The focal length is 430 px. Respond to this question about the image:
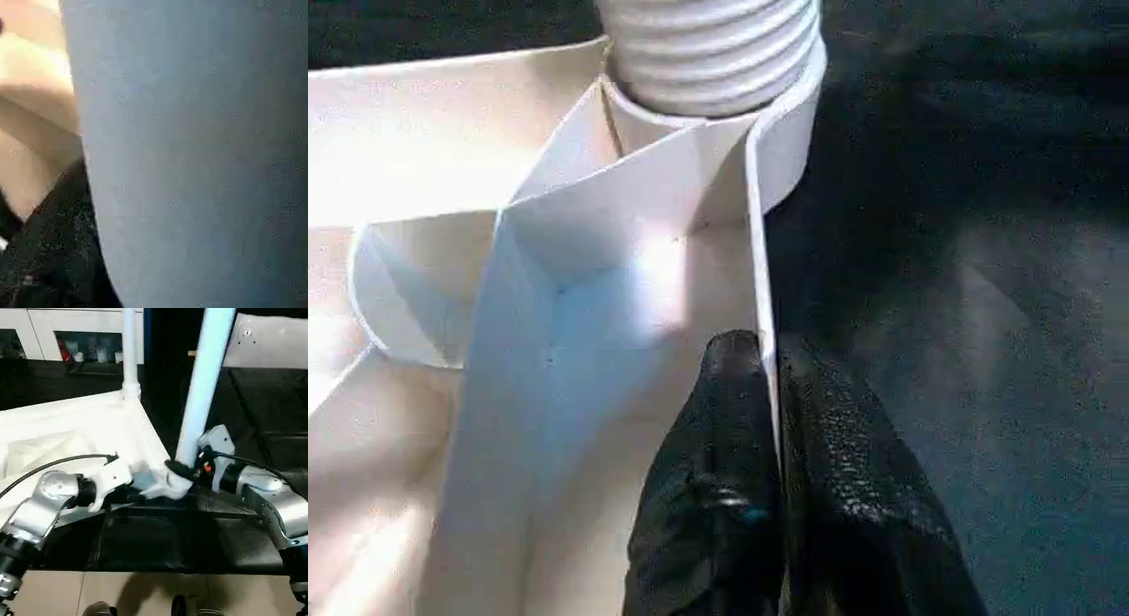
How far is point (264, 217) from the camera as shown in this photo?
53 millimetres

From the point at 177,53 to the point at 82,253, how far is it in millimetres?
44

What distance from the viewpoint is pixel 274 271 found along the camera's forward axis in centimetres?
6.0

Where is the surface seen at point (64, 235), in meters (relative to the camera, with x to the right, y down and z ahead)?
(-0.015, 0.014, 0.075)

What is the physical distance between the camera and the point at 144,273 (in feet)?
0.222

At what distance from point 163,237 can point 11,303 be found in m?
0.025

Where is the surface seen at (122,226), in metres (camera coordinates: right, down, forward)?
(-0.005, 0.011, 0.065)

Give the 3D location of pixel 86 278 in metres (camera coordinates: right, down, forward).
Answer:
(-0.011, 0.020, 0.072)

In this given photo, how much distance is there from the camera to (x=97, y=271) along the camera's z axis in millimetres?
75

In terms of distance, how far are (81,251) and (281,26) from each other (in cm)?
5.2

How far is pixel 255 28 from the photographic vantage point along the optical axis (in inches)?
1.51

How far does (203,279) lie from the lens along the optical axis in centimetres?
6.3

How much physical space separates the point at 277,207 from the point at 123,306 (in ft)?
0.130

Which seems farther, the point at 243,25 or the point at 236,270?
the point at 236,270

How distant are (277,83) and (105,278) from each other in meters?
0.050

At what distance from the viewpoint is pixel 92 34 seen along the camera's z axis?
47 millimetres

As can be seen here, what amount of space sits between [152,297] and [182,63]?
1.69 inches

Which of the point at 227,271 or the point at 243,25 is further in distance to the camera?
the point at 227,271

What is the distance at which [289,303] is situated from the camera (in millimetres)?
66

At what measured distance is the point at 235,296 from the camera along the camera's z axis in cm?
6.4
